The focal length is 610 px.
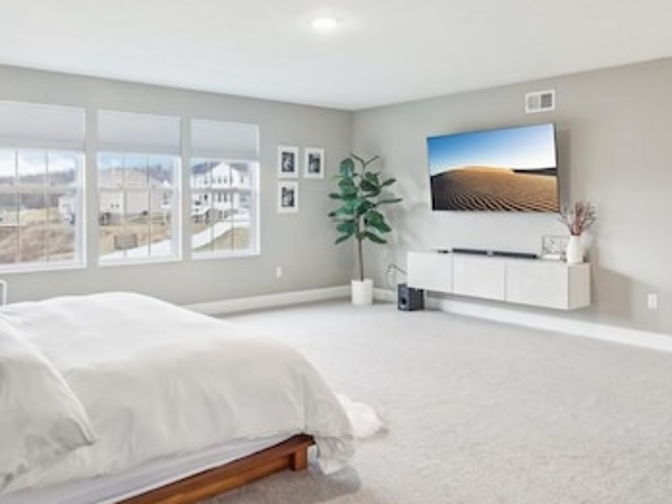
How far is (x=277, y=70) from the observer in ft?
17.8

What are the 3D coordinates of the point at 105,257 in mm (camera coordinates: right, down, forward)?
(-2279, 52, 5863)

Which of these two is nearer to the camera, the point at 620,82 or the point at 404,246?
the point at 620,82

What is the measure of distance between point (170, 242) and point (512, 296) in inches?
139

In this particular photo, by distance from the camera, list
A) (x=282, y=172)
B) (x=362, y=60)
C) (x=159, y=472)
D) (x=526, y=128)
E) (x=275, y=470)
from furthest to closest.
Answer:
(x=282, y=172) → (x=526, y=128) → (x=362, y=60) → (x=275, y=470) → (x=159, y=472)

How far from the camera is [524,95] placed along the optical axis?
6266 mm

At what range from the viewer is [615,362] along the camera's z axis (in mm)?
5075

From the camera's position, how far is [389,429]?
3.53 meters

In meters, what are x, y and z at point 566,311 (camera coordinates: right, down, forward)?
(2.21, 0.56, 6.18)

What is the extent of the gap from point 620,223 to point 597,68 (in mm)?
1435

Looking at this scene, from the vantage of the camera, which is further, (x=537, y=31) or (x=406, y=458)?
(x=537, y=31)

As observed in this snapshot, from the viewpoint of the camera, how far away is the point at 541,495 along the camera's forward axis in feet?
9.26

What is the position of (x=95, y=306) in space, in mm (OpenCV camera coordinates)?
(-1425, 315, 3536)

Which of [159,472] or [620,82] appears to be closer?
[159,472]

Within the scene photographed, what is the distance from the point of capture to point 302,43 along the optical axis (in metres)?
4.52

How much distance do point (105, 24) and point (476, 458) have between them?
348 centimetres

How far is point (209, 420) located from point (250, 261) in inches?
180

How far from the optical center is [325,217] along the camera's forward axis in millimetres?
7809

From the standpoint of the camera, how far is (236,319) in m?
6.42

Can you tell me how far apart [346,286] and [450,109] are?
264 cm

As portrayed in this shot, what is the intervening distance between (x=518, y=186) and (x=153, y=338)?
4.46 metres

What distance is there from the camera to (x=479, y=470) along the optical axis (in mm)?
3051

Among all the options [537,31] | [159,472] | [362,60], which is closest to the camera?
[159,472]
